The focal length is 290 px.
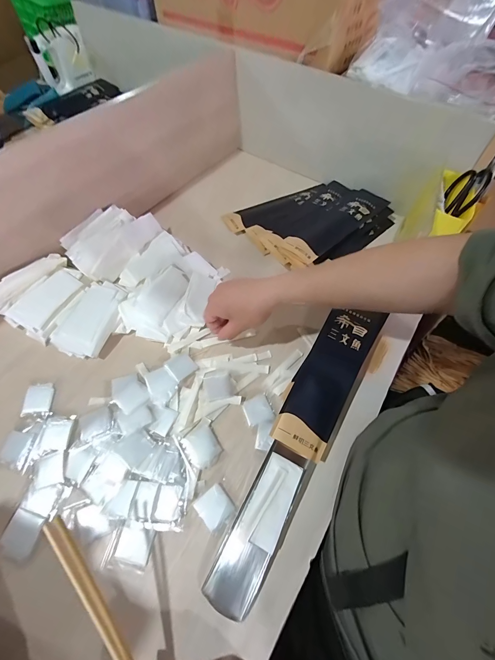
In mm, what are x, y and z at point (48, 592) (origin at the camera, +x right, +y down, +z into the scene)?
(-222, 292, 326)

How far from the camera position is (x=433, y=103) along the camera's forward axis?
49.2cm

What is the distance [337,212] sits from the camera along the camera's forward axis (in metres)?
0.600

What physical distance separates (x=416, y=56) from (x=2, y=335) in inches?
33.54

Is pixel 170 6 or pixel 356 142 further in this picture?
pixel 170 6

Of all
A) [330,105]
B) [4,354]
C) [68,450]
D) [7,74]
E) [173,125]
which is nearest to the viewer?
[68,450]

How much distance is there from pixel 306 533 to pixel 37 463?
14.13 inches

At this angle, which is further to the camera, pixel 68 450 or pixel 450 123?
pixel 450 123

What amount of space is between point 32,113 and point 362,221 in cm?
87.9

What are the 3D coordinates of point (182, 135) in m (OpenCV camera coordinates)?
(-0.142, -0.426, 0.642)

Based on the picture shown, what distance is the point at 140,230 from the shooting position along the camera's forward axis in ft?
1.793

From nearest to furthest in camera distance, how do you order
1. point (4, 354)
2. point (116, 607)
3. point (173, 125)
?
point (116, 607) < point (4, 354) < point (173, 125)

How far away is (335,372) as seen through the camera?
0.421 m

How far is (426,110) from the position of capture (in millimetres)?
497

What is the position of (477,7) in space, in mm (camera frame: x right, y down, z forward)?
(369, -516, 469)

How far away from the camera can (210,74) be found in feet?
1.960

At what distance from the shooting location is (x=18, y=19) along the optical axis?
125.6 cm

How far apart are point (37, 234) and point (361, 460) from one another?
24.39 inches

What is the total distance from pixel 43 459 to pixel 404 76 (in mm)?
850

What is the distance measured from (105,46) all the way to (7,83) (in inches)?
38.68

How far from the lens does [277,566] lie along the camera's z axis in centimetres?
34.3

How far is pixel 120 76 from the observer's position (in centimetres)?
87.9
